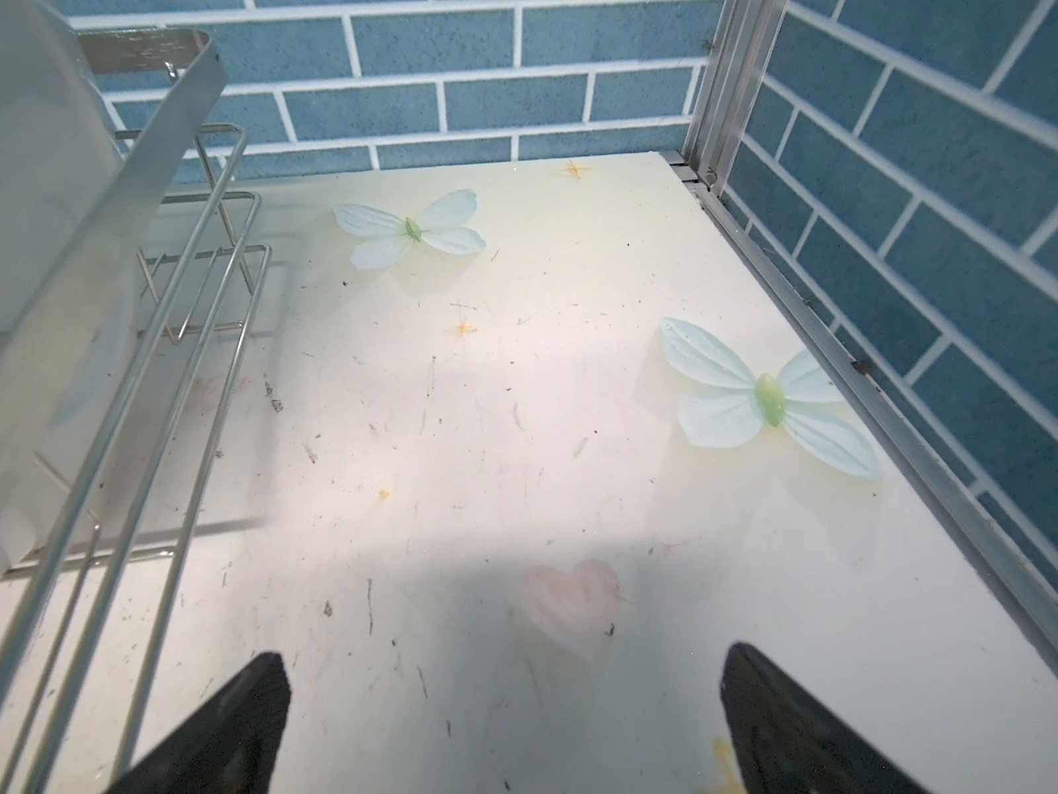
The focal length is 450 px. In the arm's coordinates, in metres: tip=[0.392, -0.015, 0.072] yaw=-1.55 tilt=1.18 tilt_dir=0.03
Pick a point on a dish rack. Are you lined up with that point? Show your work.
Dish rack: at (145, 183)
Spot straight below the gripper: (497, 722)
Offset right in the image ~ -0.105 m
Offset up in the image ~ 0.115 m
Image right, in the arm's axes = (cos(yaw), sin(yaw)) = (cos(-1.55), sin(-1.55)) = (0.021, -1.000)
Image up, in the arm's axes = (-sin(yaw), cos(yaw)) = (1.000, 0.021)
Move = offset right * image right + offset up * image up = -0.105 * (0.021, -1.000) + 0.115 * (1.000, 0.021) = (0.113, 0.107) m
Target = tip + move = (0.392, -0.015) + (0.113, 0.107) = (0.505, 0.092) m
Length of the move = sqrt(0.113**2 + 0.107**2) = 0.156 m
Lined up (within 0.02 m)? 0.156 >= 0.02, so no
